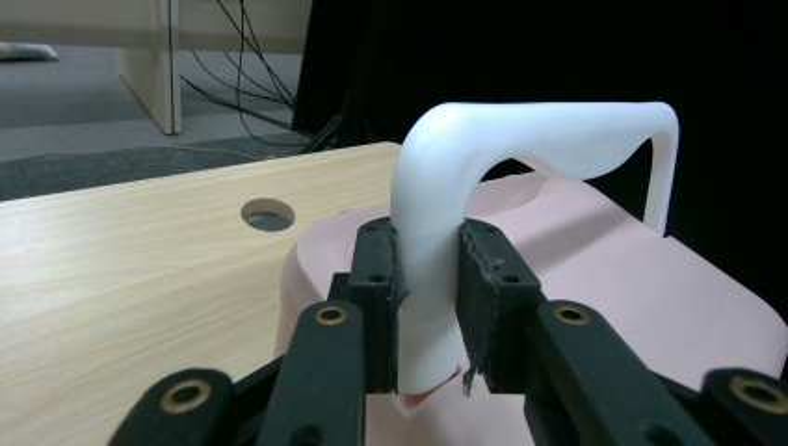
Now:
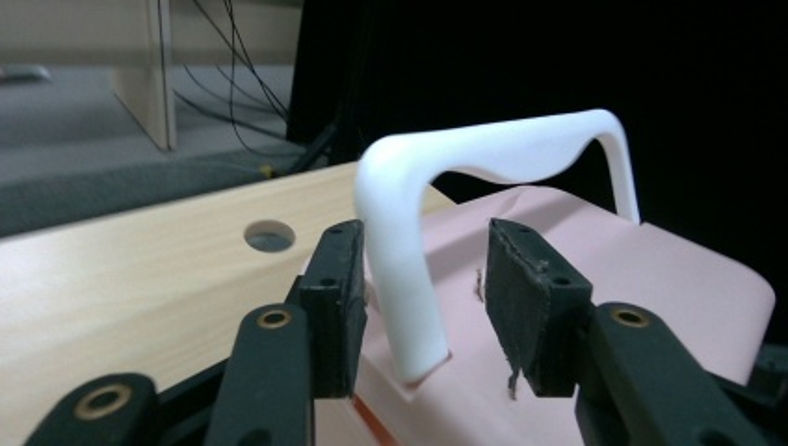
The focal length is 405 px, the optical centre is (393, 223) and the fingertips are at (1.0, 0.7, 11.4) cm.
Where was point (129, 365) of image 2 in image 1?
[110, 339]
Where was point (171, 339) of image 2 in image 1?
[157, 314]
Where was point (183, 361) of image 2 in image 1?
[168, 337]
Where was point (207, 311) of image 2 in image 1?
[197, 287]
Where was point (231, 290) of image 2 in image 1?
[224, 267]
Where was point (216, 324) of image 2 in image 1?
[207, 301]
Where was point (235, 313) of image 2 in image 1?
[227, 291]
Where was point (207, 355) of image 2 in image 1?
[195, 334]
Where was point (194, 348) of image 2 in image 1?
[179, 325]
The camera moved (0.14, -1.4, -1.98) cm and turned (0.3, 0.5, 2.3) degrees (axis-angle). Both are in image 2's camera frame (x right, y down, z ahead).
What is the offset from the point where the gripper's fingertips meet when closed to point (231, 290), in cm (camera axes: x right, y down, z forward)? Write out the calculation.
Same point in image 1: (224, 267)
Lens distortion: small
Without the rotation = (224, 267) rotated by (-0.3, -0.5, -2.3) degrees = (222, 276)
Disparity in y = 276 - 290 = -14 px
Pixels from centre = 276 - 223 = 53 px
Depth = (focal length · move down - pixels from centre · move ahead) / disparity = (405 · (-1.4) - 53 · (-1.98)) / (-14) = (-567 - (-104.94)) / (-14) = -462.06 / (-14) = 33.0 cm
Right of the camera ≈ -13.3 cm
Down from the camera ≈ 5.6 cm
Offset = (right, down, depth) - fingertips = (-13.3, 5.6, 33.0) - (1.0, 0.7, 11.4) = (-14.3, 4.9, 21.6) cm
Would closing now pinch that exact spot? no
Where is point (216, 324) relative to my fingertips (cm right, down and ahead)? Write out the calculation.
Same point in image 1: (207, 301)
Lens distortion: small
Without the rotation = (207, 301) rotated by (-0.3, -0.5, -2.3) degrees = (206, 311)
Disparity in y = 311 - 324 = -13 px
Pixels from centre = 311 - 223 = 88 px
Depth = (focal length · move down - pixels from centre · move ahead) / disparity = (405 · (-1.4) - 88 · (-1.98)) / (-13) = (-567 - (-174.24)) / (-13) = -392.76 / (-13) = 30.2 cm
Right of the camera = (x - centre x) · depth / focal length = (216 - 393) · 30.2 / 405 = -13.2 cm
Down from the camera = (y - centre y) · depth / focal length = (324 - 223) · 30.2 / 405 = 7.5 cm
Offset = (right, down, depth) - fingertips = (-13.2, 7.5, 30.2) - (1.0, 0.7, 11.4) = (-14.2, 6.8, 18.8) cm
Would closing now pinch that exact spot? no
